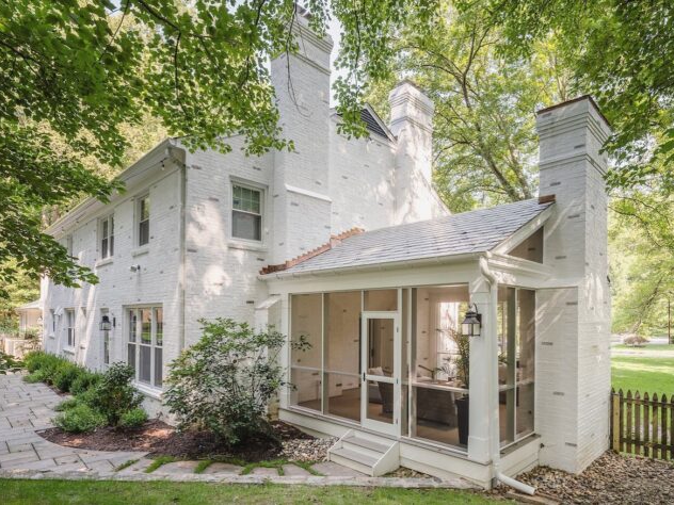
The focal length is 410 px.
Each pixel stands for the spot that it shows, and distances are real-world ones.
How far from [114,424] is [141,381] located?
183 cm

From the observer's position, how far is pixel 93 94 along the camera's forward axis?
4.93 meters

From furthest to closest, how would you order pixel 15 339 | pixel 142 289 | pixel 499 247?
pixel 15 339 → pixel 142 289 → pixel 499 247

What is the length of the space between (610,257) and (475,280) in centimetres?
3271

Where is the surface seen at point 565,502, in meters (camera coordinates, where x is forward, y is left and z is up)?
(6.02, -3.41, -3.72)

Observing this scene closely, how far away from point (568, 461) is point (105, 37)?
930cm

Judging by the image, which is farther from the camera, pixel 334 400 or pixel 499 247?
pixel 334 400

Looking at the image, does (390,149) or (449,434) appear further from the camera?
(390,149)

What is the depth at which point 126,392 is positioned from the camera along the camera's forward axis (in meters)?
9.09

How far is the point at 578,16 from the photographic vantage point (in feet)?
25.4

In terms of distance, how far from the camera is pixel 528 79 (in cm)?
1611

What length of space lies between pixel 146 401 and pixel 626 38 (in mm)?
12299

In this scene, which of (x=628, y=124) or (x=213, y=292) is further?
(x=213, y=292)

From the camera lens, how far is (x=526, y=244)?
7.64 m

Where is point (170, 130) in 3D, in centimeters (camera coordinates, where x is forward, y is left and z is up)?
(651, 267, 195)

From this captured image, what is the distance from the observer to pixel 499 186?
19.5m

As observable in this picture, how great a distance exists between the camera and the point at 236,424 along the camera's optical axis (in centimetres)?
734

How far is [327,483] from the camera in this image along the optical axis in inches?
242

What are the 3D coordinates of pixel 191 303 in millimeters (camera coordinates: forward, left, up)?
(9097, 3248, -1131)

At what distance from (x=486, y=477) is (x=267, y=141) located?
654 cm

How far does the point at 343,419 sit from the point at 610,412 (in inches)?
223

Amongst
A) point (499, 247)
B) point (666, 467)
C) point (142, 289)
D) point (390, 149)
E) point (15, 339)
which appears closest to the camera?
point (499, 247)

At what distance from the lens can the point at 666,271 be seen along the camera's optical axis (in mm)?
16471
